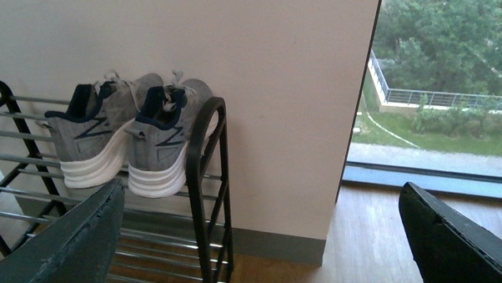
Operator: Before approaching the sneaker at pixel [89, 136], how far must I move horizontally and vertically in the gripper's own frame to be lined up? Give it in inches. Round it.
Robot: 7 inches left / 6 inches down
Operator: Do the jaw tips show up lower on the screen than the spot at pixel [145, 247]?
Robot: no
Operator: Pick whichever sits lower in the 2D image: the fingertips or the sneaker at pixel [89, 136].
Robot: the fingertips
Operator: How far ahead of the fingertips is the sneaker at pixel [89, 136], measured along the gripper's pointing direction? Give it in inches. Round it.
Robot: 10 inches
